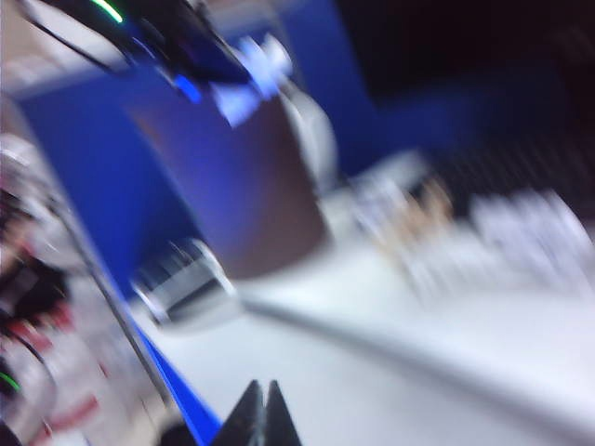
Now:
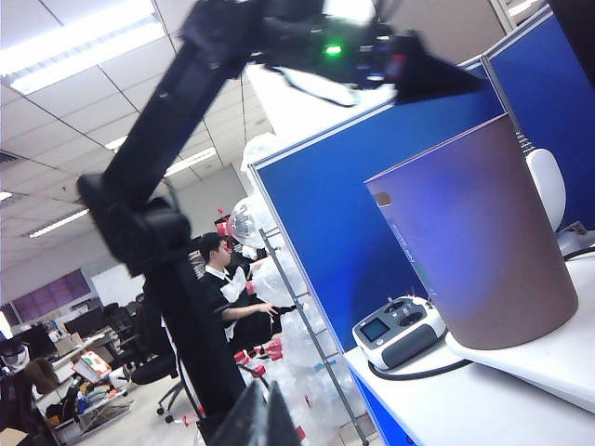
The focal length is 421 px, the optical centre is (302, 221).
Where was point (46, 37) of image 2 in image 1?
out of view
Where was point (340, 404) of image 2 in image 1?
[139, 365]
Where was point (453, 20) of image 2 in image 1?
out of view
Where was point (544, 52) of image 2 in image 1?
[324, 15]
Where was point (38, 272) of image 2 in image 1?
out of view
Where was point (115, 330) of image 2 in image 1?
out of view
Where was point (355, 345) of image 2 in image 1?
[140, 300]
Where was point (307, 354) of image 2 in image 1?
[99, 317]
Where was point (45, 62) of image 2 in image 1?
out of view
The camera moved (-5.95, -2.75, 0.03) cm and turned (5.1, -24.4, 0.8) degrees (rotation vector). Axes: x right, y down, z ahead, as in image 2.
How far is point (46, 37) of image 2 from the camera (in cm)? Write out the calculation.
In image 1: out of view, so can't triangulate
Depth by eye: about 256.8 cm
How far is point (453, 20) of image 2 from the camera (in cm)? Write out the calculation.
In image 1: out of view, so can't triangulate
Depth by eye: about 210.8 cm
